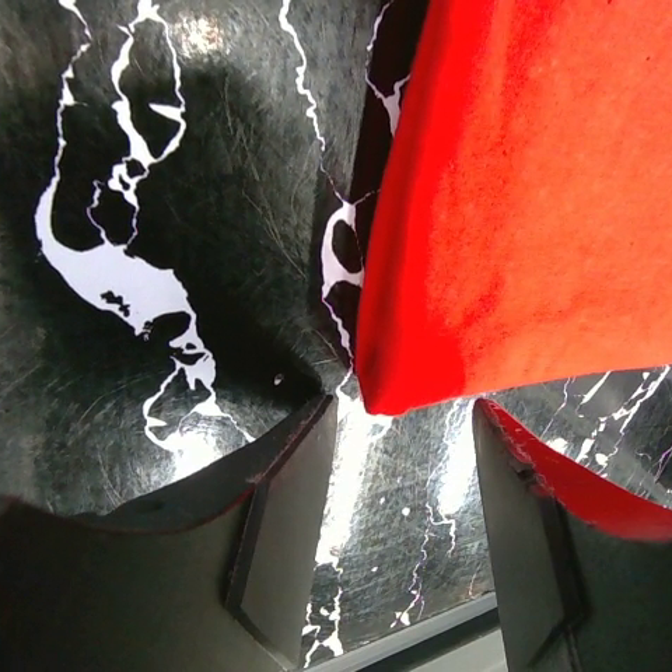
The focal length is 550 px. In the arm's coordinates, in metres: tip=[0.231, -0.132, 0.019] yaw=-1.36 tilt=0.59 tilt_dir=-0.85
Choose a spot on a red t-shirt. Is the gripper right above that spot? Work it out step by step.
Red t-shirt: pixel (601, 182)
Where the gripper would land: (399, 411)
Gap right in the image ~ 0.059 m
Gap up in the image ~ 0.055 m
Image right, in the arm's axes = (cos(yaw), sin(yaw)) = (cos(-1.36), sin(-1.36)) = (0.209, -0.978)
Image up, in the arm's axes = (-sin(yaw), cos(yaw)) = (0.978, 0.209)
Move = gap right * image right + gap up * image up = 0.059 * (0.209, -0.978) + 0.055 * (0.978, 0.209) = (0.066, -0.046) m
Goal = tip + move = (0.231, -0.132) + (0.066, -0.046) = (0.297, -0.178) m
Distance to move = sqrt(0.066**2 + (-0.046)**2) = 0.080 m
Lined up (within 0.02 m)? 0.080 >= 0.02, so no
